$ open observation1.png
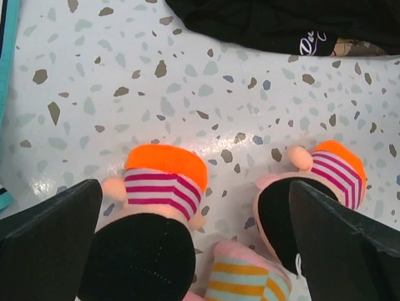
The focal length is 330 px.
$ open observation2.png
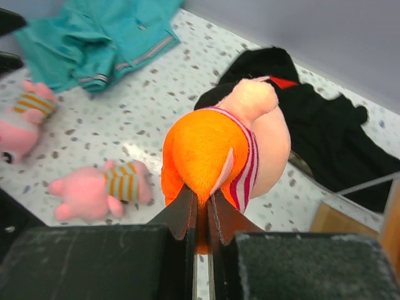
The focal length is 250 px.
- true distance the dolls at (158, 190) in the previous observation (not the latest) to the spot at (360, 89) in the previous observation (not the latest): 36.8 cm
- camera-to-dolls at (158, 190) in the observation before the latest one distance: 31.6 cm
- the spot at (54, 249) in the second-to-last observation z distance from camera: 10.6 cm
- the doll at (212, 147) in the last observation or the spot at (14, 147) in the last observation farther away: The spot at (14, 147) in the last observation
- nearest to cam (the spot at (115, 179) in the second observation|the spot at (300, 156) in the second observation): The spot at (115, 179) in the second observation
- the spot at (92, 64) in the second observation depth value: 63.2 cm
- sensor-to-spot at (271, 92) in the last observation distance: 15.4 cm
